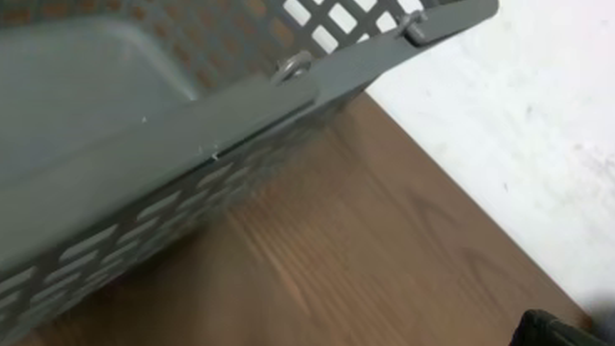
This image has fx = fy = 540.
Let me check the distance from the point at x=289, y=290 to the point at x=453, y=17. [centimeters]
Roughly 28.4 cm.

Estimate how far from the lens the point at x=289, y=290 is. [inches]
I'd say 19.0 in.

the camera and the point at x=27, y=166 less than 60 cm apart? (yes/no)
Yes.

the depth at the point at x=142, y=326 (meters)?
It's roughly 0.387 m from the lens.

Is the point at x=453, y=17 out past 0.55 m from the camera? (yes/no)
No.

